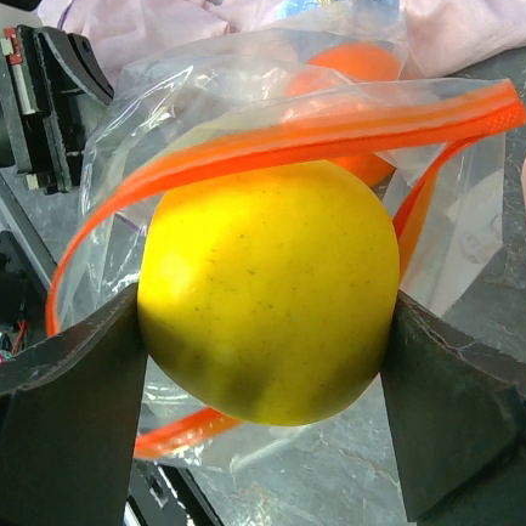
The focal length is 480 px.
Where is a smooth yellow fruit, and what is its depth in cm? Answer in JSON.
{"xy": [269, 286], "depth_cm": 11.2}
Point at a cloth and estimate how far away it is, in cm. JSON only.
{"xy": [474, 3], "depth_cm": 24.8}
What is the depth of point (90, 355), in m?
0.090
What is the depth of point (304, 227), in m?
0.114
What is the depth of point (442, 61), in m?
0.262
